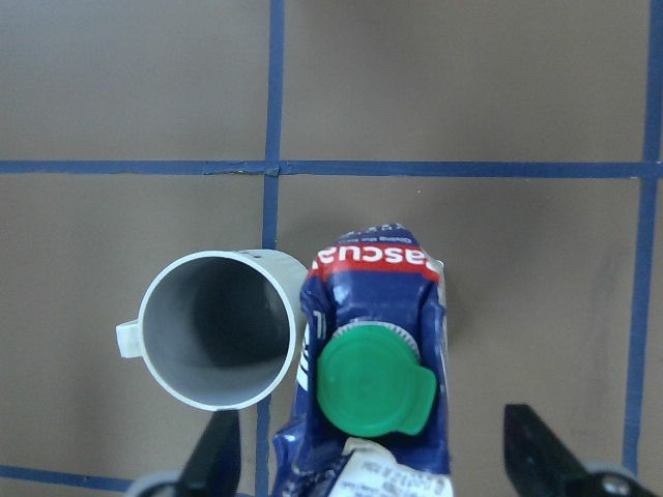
- the cup distance to camera: 32.3 cm
- lateral correction for the cup: left: 9.2 cm
